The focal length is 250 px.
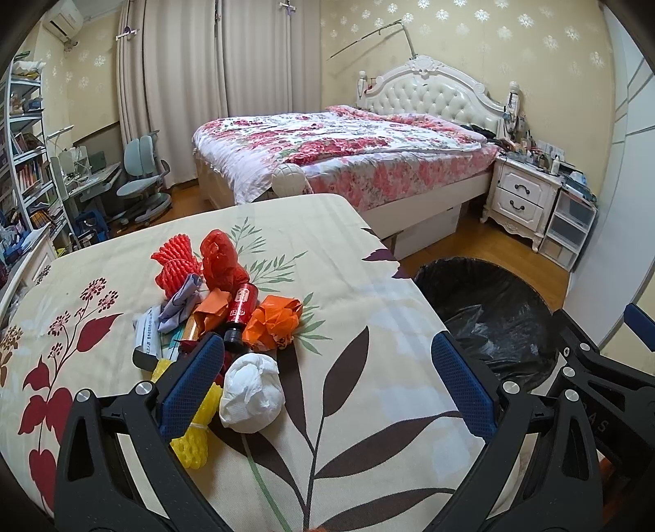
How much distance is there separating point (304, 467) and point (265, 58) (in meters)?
3.379

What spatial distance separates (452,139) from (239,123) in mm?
1609

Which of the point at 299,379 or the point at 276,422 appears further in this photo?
the point at 299,379

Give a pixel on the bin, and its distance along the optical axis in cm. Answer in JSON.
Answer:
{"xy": [491, 311], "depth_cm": 39.7}

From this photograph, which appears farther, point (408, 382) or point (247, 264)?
point (247, 264)

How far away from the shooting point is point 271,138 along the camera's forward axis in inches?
39.94

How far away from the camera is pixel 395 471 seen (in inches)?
4.90

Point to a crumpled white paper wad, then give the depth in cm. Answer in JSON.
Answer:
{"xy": [252, 393], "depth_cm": 13.4}

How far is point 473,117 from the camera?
1681 millimetres

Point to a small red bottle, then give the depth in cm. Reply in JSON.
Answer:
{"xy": [240, 311], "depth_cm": 21.4}

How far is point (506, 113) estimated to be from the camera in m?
1.396

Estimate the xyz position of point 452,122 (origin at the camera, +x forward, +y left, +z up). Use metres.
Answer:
(1.849, -1.143, 1.306)

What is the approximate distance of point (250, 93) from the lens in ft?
7.761

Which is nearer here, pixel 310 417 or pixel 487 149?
pixel 310 417

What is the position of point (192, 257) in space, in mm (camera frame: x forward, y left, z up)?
(252, 151, 8)

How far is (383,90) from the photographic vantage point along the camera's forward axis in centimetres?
231.7

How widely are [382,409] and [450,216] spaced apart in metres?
1.553

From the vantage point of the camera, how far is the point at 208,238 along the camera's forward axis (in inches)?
8.72

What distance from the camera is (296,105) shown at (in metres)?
2.788

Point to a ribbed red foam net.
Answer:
(176, 268)

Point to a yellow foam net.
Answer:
(195, 426)

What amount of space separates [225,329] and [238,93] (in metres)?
3.050

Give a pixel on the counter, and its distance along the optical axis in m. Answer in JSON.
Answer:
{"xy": [369, 311], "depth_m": 0.247}
